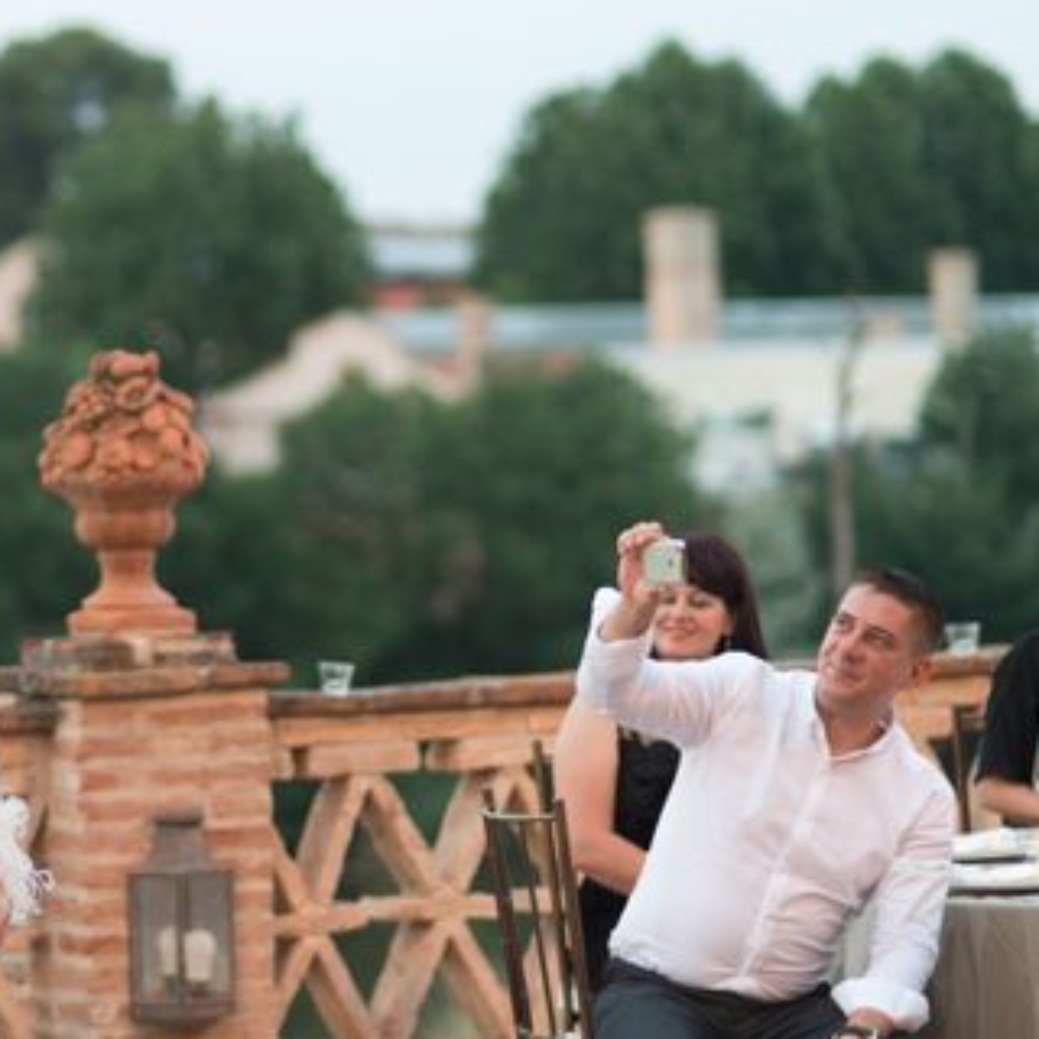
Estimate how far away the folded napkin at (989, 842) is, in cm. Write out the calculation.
Endpoints: (952, 846), (1036, 842)
Actual size ≈ 14.0 cm
Size in pixels = √((1036 − 952)² + (846 − 842)²) = 84 px
Focal length ≈ 3830 px
Depth = focal length × actual size / size in pixels = 3830 × 14.0 / 84 = 638.3 cm
